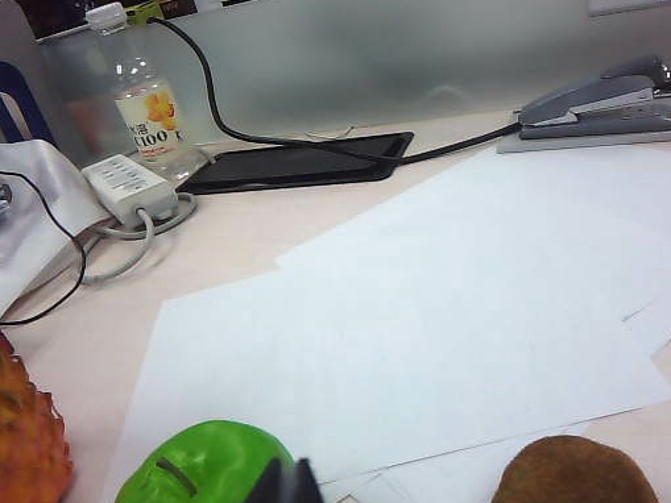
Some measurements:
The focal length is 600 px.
distance camera pixel 448,452
Give it in centimeters.
=> 29.4
What is the depth value of pixel 526,416 (centimeters)?
=> 29.9
Taking 20 cm as the threshold, is pixel 534,298 beyond it from the camera? Return a boolean.
=> true
i need the depth for pixel 452,61
Give it in centimeters.
=> 64.5
Pixel 110,217 or pixel 592,364, which one's closer?
=> pixel 592,364
Tell me the distance between pixel 452,61 and pixel 318,418. Give it in centimeters.
=> 45.1
Would you say pixel 318,418 sits under 77 cm away from the camera? Return a boolean.
=> true
Taking depth into account, what's the distance between pixel 592,364 and pixel 448,452 (centimeters)?
=> 9.1
